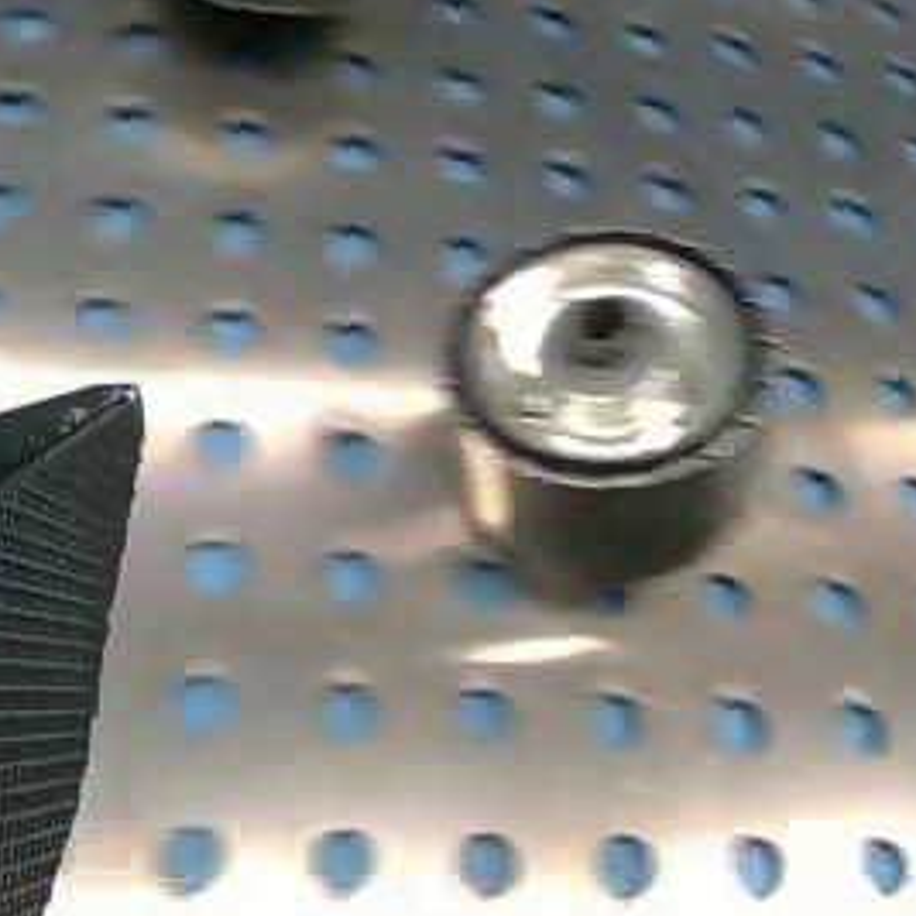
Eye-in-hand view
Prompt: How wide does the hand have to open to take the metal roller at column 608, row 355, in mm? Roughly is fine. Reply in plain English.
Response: That'd be about 45 mm.

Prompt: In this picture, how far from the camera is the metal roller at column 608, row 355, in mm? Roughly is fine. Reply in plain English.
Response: Looks like 206 mm.

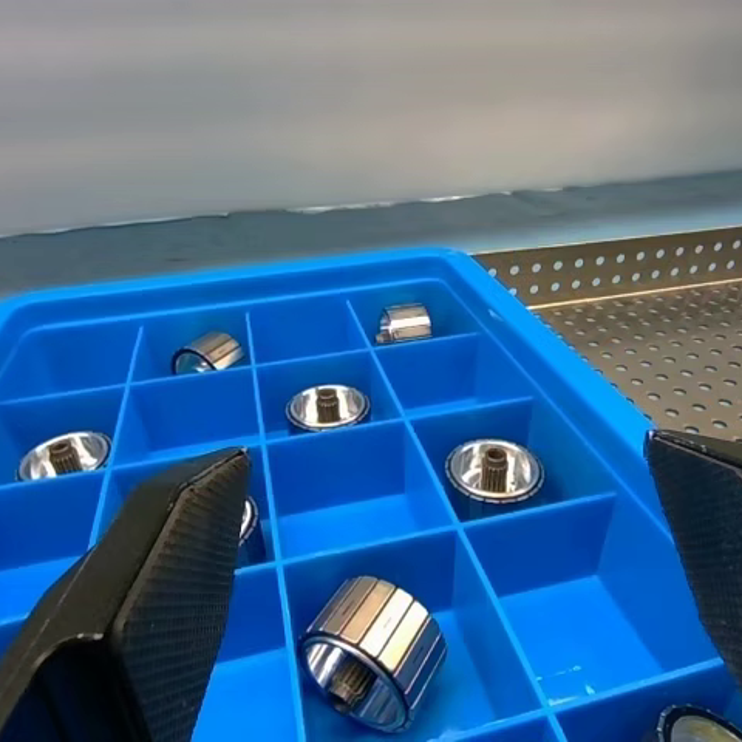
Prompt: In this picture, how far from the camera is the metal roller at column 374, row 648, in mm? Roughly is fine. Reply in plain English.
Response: Looks like 164 mm.

